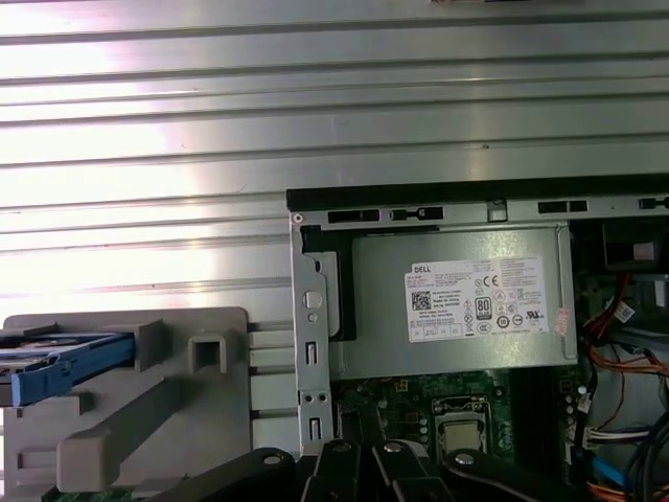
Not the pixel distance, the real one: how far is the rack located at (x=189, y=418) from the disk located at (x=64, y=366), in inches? 5.9
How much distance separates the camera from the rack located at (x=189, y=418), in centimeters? 36.8
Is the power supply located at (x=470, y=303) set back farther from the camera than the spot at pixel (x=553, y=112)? No
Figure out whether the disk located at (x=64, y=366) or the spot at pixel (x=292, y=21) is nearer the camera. disk located at (x=64, y=366)
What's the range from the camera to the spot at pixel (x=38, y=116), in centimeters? 38.1
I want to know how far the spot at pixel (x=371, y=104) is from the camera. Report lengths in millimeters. 388
